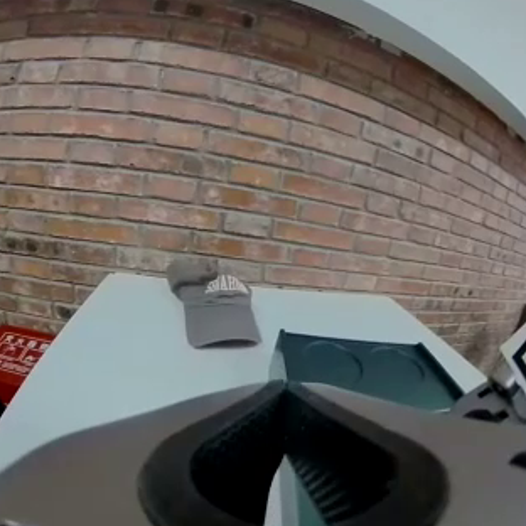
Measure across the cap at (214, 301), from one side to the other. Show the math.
Real size ≈ 12.3 cm
Edges: (184, 308), (250, 294)
Size in the image = √((250 - 184)² + (308 - 294)²) = 67 px
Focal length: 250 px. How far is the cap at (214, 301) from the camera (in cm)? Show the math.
Depth = focal length × real size / size in the image = 250 × 12.3 / 67 = 45.9 cm
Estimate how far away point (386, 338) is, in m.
0.539
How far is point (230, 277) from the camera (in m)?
0.442
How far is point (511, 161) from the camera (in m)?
0.757
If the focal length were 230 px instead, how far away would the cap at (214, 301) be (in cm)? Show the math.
Depth = focal length × real size / size in the image = 230 × 12.3 / 67 = 42.2 cm
